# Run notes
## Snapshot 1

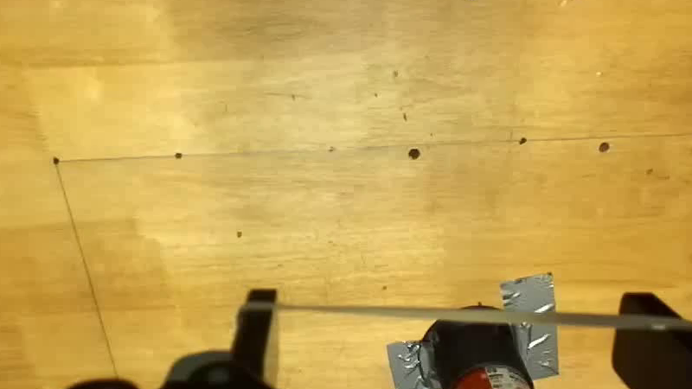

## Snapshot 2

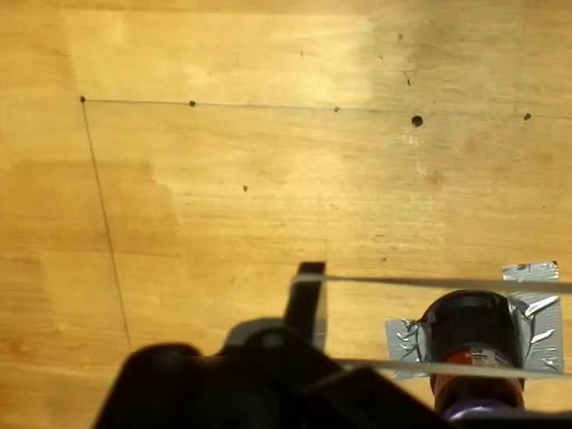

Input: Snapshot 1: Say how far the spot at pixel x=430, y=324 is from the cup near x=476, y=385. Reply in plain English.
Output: Roughly 9.3 cm.
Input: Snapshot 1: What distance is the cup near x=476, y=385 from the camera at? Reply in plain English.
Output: Estimated at 53.5 cm.
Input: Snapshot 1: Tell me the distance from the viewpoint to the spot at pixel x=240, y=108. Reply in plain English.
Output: Approximately 53.1 cm.
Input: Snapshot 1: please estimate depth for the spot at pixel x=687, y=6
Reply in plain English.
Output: 50.6 cm from the camera.
